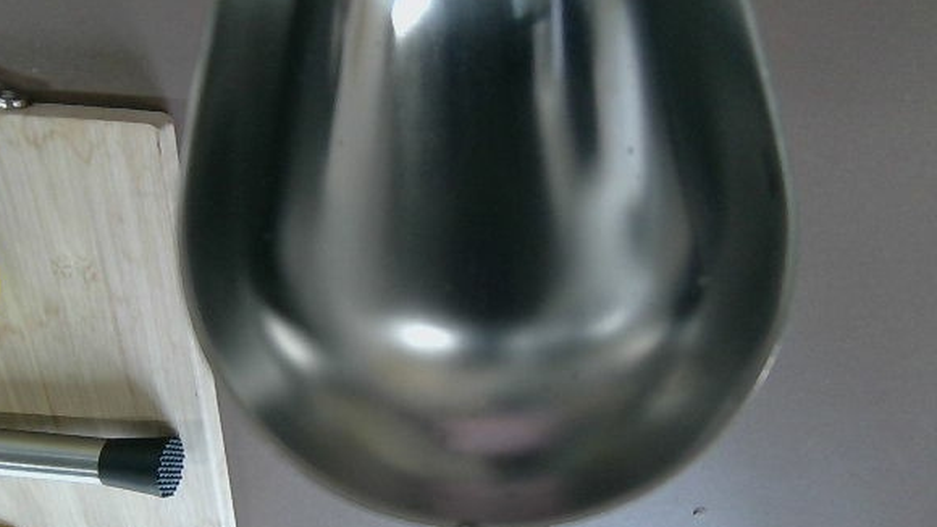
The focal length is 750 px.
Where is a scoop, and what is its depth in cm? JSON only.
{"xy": [487, 214], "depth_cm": 9.4}
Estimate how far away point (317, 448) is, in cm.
9.8
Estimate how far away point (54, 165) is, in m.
0.318
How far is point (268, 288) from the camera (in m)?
0.097
